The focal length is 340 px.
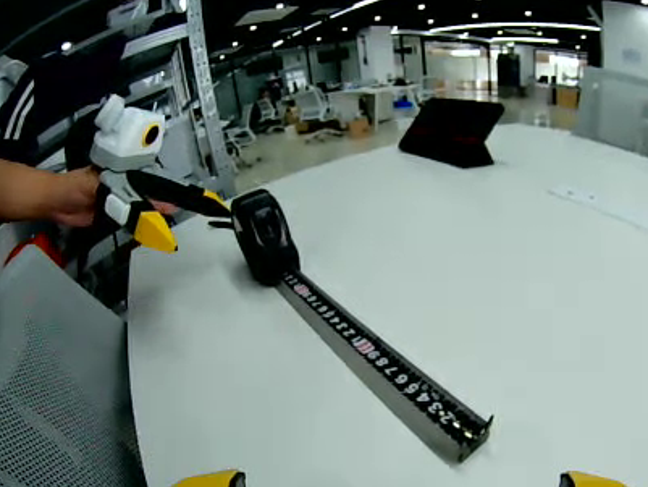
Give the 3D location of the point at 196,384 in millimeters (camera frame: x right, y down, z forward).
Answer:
(-107, 105, 245)

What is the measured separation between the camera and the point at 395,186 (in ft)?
1.704

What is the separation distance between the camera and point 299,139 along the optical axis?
14.890 feet

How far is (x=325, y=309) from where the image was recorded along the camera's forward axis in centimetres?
27.8

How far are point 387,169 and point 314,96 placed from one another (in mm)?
4667

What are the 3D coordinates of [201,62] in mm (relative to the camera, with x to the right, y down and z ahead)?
(-411, -574, 925)

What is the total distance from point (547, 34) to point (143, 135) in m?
6.482

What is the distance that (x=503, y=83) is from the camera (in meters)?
4.804

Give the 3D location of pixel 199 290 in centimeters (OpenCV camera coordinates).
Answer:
(-14.7, 4.9, 38.1)

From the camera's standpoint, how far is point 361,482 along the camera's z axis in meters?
0.145

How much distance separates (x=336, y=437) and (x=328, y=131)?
4.679 metres

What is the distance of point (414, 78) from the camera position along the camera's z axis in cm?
523.8

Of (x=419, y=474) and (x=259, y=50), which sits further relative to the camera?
(x=259, y=50)

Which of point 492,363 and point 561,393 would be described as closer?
point 561,393

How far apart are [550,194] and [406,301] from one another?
307 millimetres

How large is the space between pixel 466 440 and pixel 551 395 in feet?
0.218

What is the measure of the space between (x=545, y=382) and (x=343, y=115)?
15.831 feet

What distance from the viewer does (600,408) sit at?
0.441 ft

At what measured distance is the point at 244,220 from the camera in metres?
0.344

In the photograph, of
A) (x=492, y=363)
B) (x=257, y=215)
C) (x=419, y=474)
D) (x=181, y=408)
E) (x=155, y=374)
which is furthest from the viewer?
(x=257, y=215)

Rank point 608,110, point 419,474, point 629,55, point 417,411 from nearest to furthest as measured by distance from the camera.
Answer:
1. point 419,474
2. point 417,411
3. point 608,110
4. point 629,55

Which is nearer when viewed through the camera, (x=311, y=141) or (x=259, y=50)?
(x=311, y=141)

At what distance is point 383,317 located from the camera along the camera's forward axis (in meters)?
0.262
